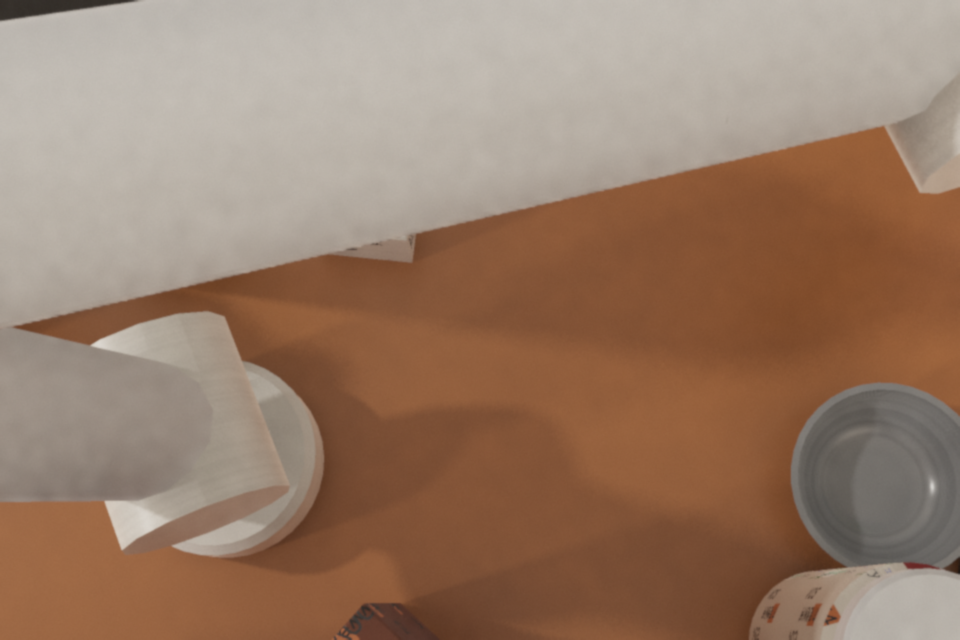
### Which of these is closer to the viewer: the bowl at (x=881, y=477) or point (x=446, y=77)? Answer in JSON.
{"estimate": "point (x=446, y=77)"}

### How far is point (x=924, y=630) from where the picture was taken, in cm? Answer in JSON.
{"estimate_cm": 39.8}

### Which is nearer to us in this shot, point (x=729, y=574) or point (x=376, y=6)? Answer in JSON.
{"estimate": "point (x=376, y=6)"}

